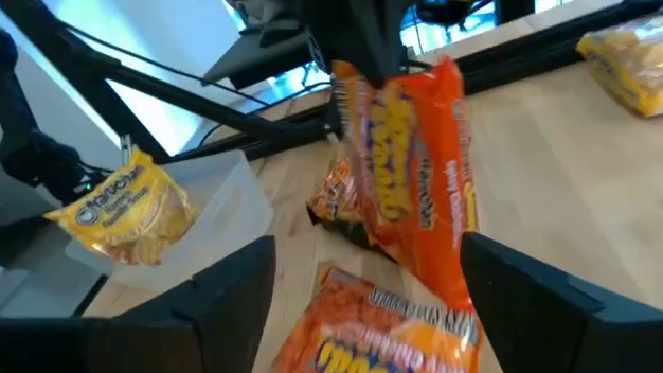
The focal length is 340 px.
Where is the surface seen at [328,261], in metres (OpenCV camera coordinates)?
(-0.002, 0.069, 0.317)

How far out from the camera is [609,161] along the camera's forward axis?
0.882ft

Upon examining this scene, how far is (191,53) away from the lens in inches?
117.75

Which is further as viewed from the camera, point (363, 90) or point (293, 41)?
point (293, 41)

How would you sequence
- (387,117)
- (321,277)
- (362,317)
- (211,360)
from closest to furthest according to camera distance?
(211,360)
(387,117)
(362,317)
(321,277)

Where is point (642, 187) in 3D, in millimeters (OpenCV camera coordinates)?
(224, 0, 241)

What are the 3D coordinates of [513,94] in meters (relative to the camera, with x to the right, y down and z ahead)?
(0.208, -0.105, 0.387)

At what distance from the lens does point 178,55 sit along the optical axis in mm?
2925

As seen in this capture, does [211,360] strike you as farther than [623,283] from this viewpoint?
No

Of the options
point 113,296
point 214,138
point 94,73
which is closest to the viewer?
point 113,296

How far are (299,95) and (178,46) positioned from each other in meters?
2.76

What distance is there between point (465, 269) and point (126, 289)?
44.2 centimetres

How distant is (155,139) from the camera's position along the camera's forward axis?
56.1 cm

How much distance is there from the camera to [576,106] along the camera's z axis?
33.0 cm

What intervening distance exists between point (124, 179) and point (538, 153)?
437mm

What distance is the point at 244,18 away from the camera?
3.234 ft

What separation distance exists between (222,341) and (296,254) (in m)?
0.28

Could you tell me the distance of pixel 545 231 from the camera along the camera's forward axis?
9.76 inches

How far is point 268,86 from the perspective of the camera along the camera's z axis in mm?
784

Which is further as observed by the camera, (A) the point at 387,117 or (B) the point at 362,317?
(B) the point at 362,317

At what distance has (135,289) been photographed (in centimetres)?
41.2

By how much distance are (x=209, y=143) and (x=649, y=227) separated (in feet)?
1.97
